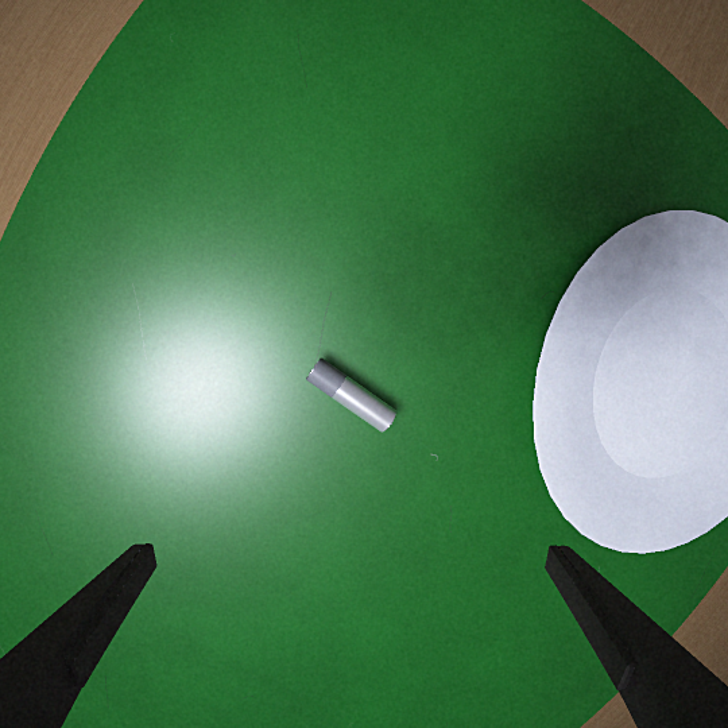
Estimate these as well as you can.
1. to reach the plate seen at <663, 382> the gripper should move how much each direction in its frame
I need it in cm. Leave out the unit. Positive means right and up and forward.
(19.5, 0.0, 16.8)
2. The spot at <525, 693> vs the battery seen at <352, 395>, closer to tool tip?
battery seen at <352, 395>
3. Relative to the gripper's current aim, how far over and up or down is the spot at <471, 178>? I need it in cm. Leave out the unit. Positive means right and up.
(6.5, 11.3)
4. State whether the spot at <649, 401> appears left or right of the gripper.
right
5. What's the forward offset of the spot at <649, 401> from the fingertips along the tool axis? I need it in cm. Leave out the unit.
16.8
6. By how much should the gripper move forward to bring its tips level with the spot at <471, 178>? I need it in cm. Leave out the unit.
17.4
